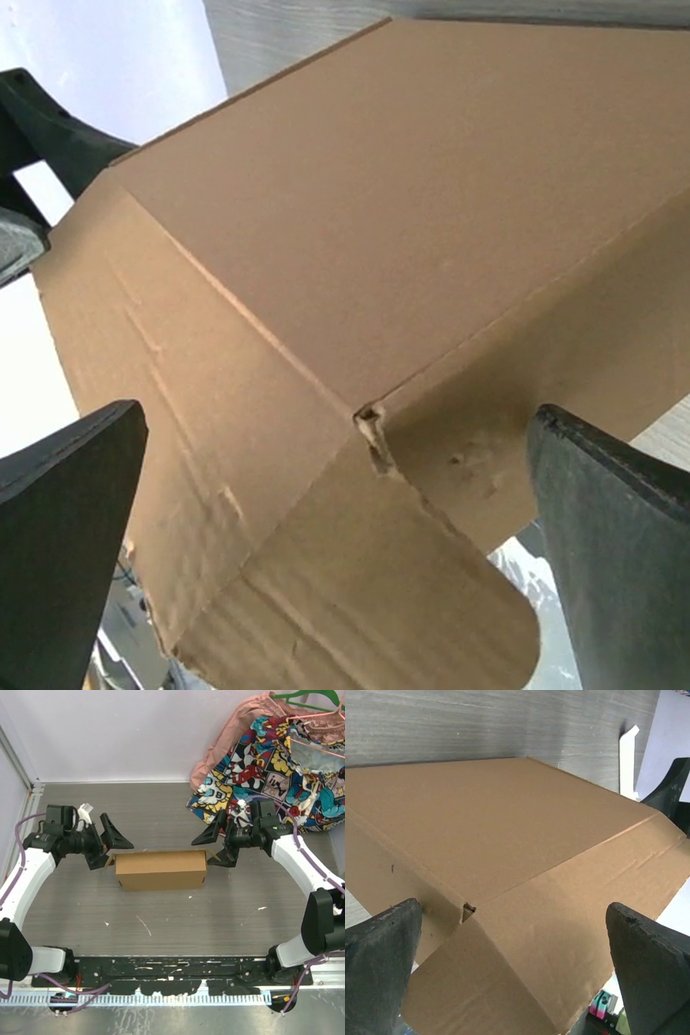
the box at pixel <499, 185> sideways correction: Right by 45 mm.
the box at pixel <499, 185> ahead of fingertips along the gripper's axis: 61 mm.
